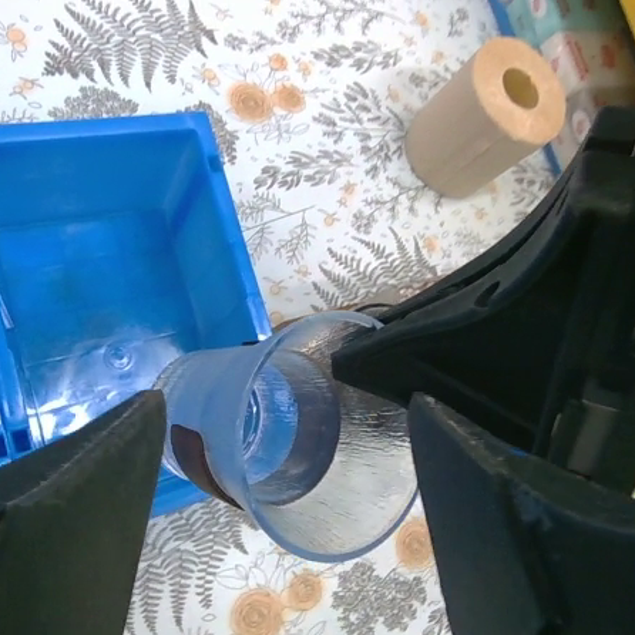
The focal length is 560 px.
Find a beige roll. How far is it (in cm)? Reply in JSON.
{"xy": [497, 111], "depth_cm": 46.5}
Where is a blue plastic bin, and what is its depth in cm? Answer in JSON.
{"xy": [106, 248], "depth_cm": 42.0}
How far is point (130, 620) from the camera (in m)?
0.374
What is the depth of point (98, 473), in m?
0.104
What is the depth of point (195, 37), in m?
0.495
